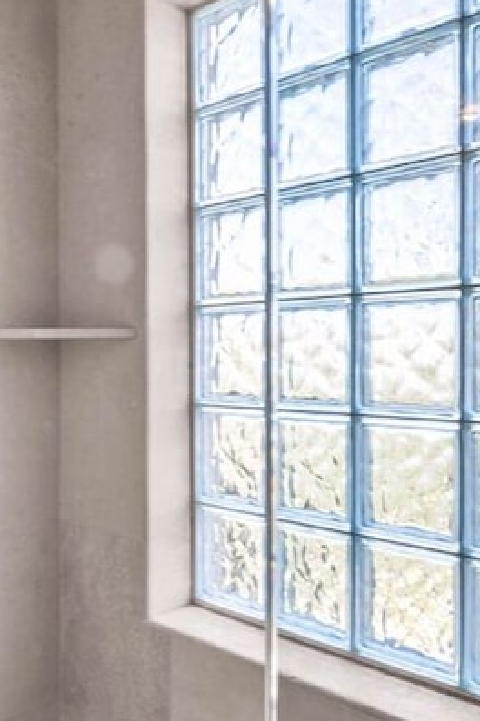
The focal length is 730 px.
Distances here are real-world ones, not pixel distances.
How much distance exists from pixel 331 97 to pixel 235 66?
0.32 m

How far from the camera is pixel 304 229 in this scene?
65 centimetres

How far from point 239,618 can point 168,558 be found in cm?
12

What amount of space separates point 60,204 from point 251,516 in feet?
1.44

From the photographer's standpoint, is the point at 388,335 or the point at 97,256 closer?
the point at 388,335

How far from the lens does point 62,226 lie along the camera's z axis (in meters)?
0.90

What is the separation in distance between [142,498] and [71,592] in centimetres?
15

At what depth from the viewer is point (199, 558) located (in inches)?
36.6

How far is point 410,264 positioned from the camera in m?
0.54

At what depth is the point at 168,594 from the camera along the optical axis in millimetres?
937

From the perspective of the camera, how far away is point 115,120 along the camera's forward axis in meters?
0.90

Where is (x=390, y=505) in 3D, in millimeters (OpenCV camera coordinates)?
(120, 115, 573)

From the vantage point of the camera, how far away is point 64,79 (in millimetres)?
891

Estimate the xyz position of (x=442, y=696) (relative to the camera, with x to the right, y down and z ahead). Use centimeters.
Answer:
(15, 25, 53)

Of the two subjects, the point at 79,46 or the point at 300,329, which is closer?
the point at 300,329

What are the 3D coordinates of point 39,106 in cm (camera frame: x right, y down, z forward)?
(-24, -30, 88)

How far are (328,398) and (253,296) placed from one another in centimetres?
28

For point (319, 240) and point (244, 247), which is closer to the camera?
point (319, 240)

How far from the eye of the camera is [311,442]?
25.1 inches

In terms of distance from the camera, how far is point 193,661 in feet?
3.02

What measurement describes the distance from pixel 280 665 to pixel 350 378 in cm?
30
